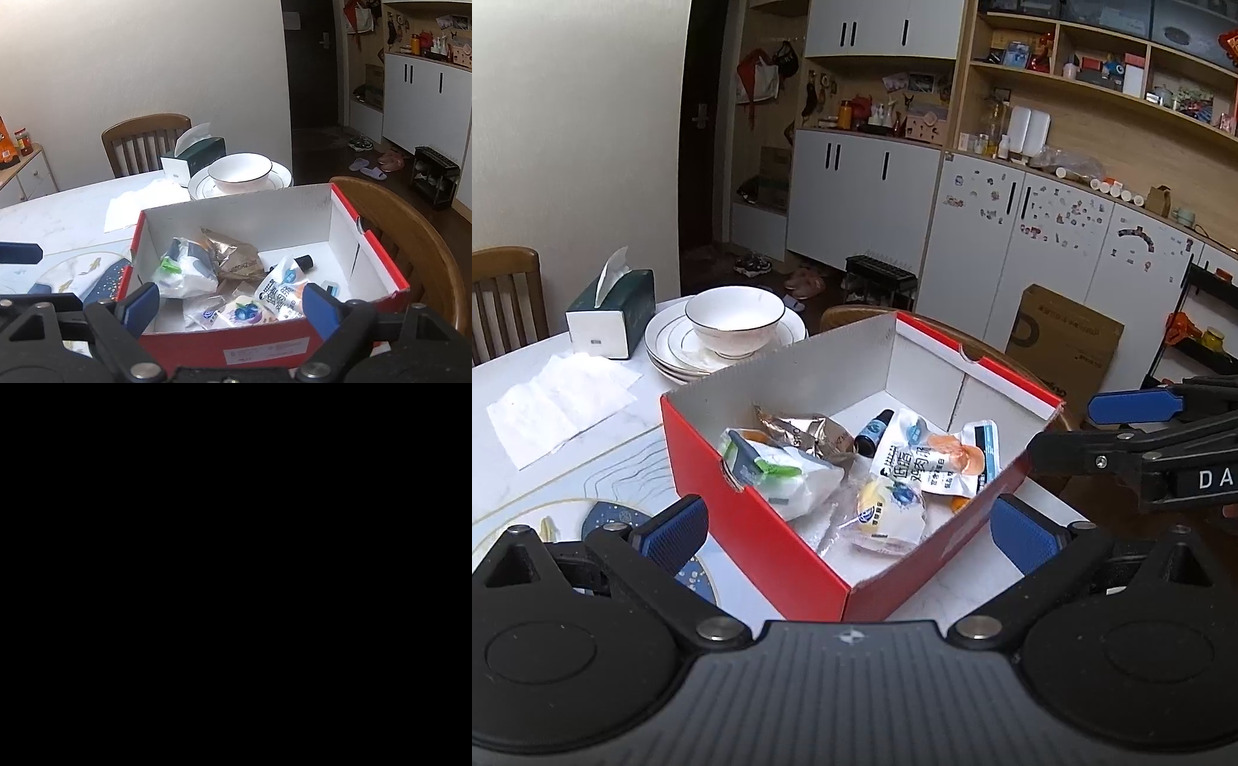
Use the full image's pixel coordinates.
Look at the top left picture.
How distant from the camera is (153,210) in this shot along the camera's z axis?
1.288 ft

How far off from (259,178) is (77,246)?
384mm

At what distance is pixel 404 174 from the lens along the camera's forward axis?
6.989ft

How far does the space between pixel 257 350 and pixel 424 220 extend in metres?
0.365

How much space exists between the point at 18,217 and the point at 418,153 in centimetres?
229.5

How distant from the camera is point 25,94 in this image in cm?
110.1

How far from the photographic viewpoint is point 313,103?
3008 mm

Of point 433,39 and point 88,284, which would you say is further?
point 433,39

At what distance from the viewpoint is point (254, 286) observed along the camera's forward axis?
1.256 ft

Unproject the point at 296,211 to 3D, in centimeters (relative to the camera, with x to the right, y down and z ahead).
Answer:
(8.8, 2.8, 41.6)

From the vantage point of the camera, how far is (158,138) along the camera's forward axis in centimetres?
135.2

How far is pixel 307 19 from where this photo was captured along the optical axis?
8.453 feet

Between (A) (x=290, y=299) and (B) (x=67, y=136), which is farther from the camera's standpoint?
(B) (x=67, y=136)

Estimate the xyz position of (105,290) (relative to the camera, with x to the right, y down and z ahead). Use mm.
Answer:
(-207, 152, 404)

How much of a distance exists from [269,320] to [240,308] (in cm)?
3.6

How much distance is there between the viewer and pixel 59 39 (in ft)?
3.372

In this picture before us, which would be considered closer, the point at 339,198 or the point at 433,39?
the point at 339,198
